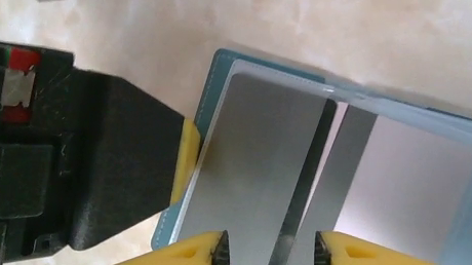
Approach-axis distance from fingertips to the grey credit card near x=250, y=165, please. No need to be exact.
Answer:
Roughly 3 in.
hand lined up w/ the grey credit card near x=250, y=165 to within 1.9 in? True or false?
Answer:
True.
